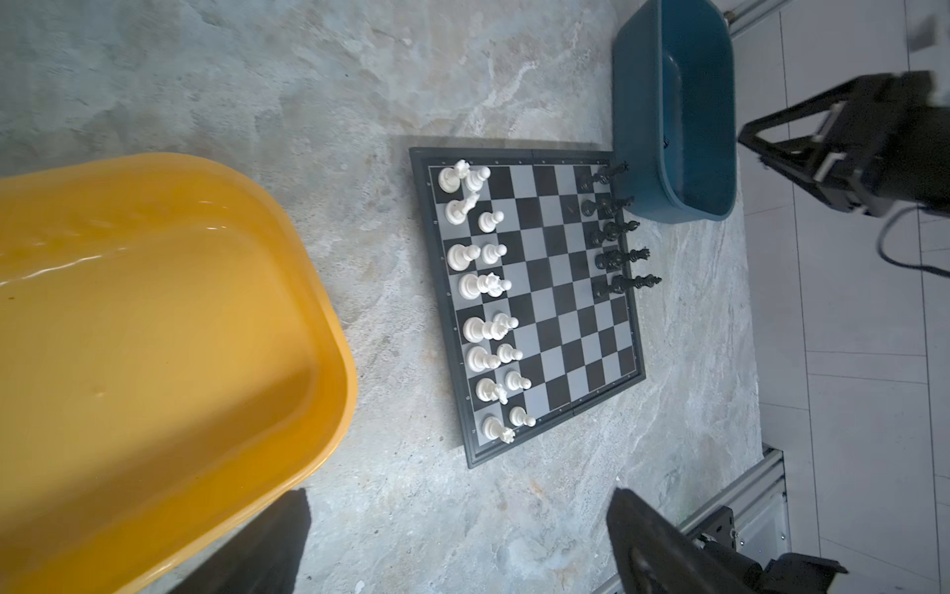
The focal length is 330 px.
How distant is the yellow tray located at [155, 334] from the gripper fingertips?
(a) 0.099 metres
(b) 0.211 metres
(b)
